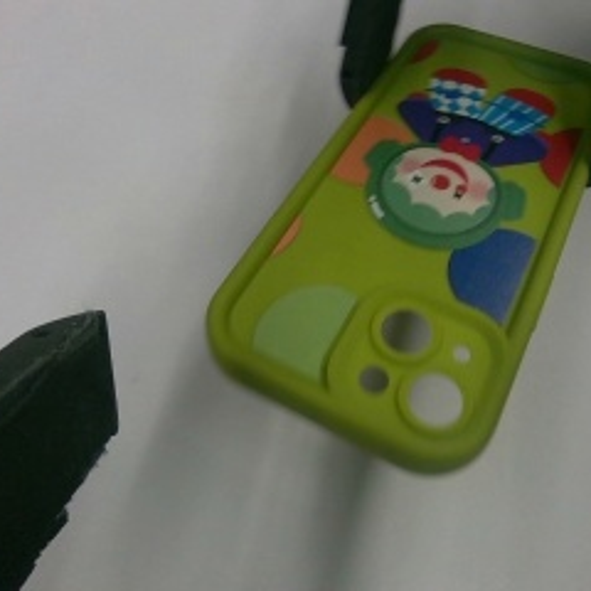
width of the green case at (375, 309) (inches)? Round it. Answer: Best guess: 3 in.
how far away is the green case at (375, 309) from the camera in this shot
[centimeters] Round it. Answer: It's 13 cm away.
